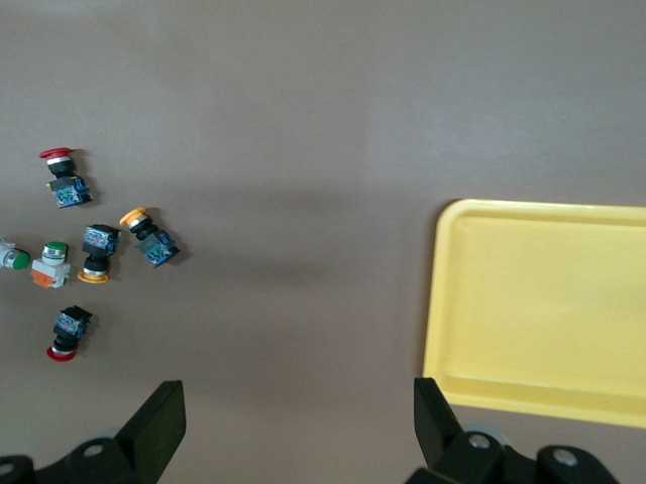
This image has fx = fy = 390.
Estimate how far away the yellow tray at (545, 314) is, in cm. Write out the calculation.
True span ≈ 26.4 cm
Opposite edges: (533, 414), (543, 203)
Apparent span = sqrt((543 - 533)^2 + (414 - 203)^2) = 211 px
Distance from the camera = focal length * true span / apparent span = 390 * 26.4 / 211 = 48.8 cm
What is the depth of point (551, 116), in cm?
44.3
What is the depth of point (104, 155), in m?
0.54
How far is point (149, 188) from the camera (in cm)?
54.0
